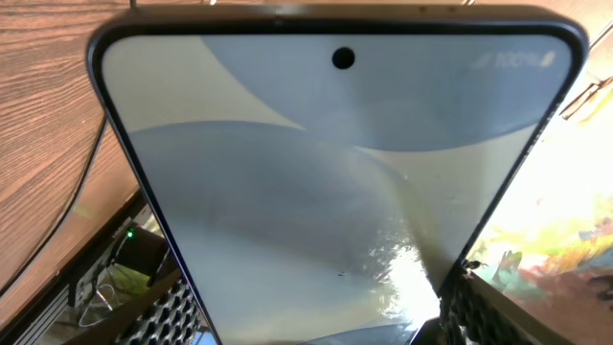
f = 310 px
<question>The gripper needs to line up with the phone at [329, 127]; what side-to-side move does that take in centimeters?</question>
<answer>0.5cm right</answer>
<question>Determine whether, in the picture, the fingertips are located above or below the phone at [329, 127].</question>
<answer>below</answer>
